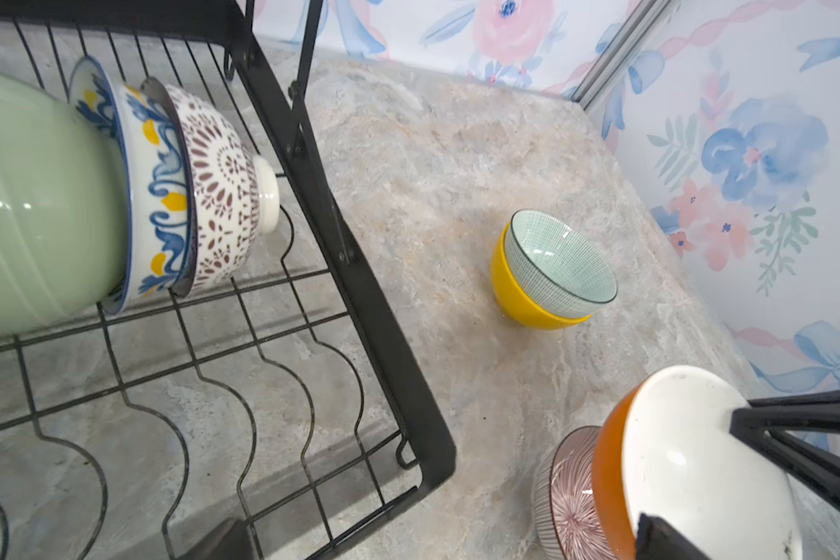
Gust hitting the blue-and-yellow patterned bowl near (119, 110) on its outward-facing side: would it move right or left in the photo? right
Would someone who claims the dish rack near (51, 439) lies left of the image centre be mistaken? no
If the dish rack near (51, 439) were pushed to the left in the image, would it end up nearer the photo's centre? no
